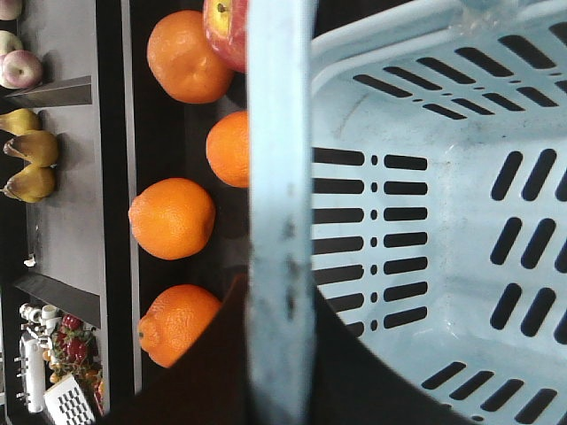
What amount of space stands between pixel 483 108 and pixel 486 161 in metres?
0.044

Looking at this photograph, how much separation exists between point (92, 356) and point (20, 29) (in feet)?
2.648

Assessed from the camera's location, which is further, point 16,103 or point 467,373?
point 16,103

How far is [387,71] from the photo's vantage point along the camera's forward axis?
20.6cm

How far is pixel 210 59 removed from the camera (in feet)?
1.368

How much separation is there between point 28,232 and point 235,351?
123.0 centimetres

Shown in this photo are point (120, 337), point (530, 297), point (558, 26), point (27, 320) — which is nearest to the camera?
point (558, 26)

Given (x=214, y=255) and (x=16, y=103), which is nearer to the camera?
(x=214, y=255)

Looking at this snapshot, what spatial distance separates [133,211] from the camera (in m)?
0.482

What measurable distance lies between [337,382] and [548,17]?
151 millimetres

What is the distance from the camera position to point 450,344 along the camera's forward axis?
0.297m

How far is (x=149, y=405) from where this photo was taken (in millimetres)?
64

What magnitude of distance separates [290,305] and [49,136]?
96.2 centimetres

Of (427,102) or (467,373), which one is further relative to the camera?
(467,373)

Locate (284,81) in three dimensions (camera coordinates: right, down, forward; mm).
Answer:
(2, -20, 76)

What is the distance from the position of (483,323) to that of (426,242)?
6.3 cm

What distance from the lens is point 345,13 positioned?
0.359 meters

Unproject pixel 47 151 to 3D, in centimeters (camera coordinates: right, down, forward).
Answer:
(-46.3, -9.0, 89.8)

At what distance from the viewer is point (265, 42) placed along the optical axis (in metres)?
0.076

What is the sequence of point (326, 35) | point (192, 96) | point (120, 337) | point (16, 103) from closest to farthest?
1. point (326, 35)
2. point (192, 96)
3. point (120, 337)
4. point (16, 103)

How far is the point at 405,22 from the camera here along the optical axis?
0.550 ft

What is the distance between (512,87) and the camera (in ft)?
0.720

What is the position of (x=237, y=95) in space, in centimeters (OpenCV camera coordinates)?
(-3.9, -10.8, 46.7)
